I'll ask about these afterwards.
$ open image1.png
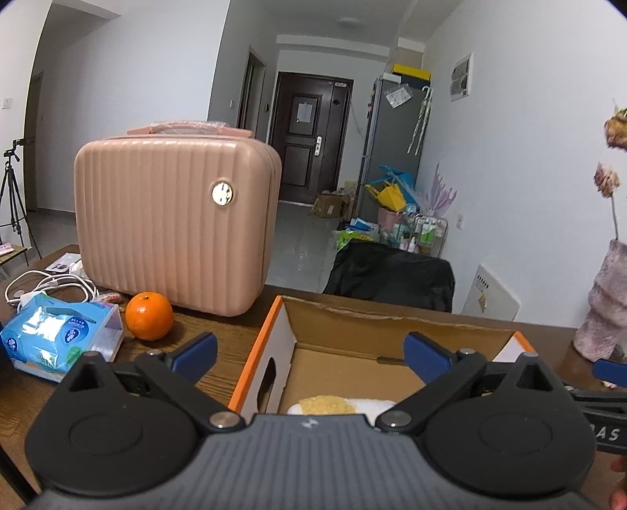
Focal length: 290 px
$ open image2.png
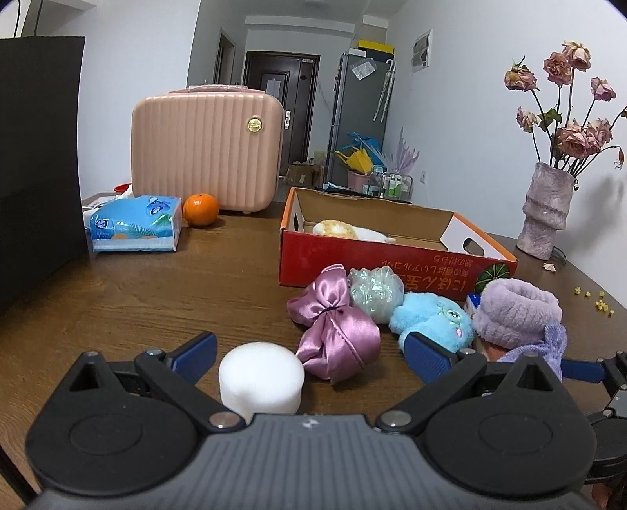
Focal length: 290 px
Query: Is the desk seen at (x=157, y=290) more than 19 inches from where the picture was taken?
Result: No.
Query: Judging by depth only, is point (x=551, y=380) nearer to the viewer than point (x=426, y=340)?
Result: Yes.
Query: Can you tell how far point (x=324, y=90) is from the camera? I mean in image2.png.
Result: About 158.6 inches.
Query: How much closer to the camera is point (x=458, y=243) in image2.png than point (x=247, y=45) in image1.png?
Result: 79.0 inches.
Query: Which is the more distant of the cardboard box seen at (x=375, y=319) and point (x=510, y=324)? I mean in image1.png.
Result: Point (x=510, y=324).
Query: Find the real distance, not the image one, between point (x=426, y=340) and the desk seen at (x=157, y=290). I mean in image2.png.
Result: About 11.2 inches.
